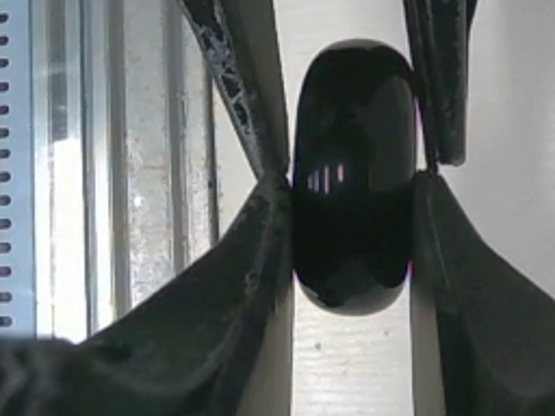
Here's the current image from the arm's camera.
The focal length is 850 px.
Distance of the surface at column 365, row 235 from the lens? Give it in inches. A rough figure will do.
5 inches, roughly.
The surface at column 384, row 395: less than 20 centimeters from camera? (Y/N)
N
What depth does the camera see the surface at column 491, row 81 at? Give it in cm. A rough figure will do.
It's 32 centimeters away.
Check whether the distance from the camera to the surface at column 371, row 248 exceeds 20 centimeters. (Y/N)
N
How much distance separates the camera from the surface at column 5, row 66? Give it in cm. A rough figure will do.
41 centimeters, roughly.
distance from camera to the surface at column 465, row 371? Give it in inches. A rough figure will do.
The depth is 3 inches.
